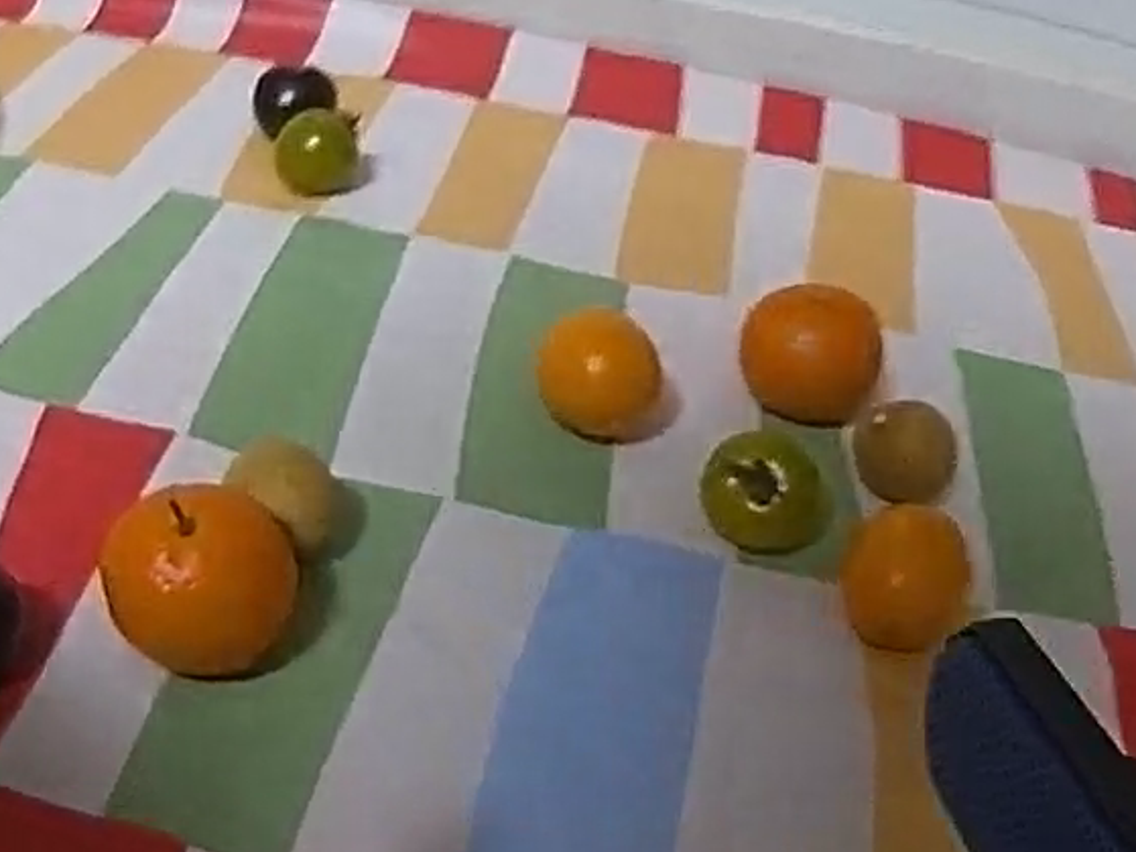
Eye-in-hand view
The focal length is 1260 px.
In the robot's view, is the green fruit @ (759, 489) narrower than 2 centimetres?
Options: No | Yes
No
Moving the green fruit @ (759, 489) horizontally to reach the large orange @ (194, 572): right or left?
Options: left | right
left
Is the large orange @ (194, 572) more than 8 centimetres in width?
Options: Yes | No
No
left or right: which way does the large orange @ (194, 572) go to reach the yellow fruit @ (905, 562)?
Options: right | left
right
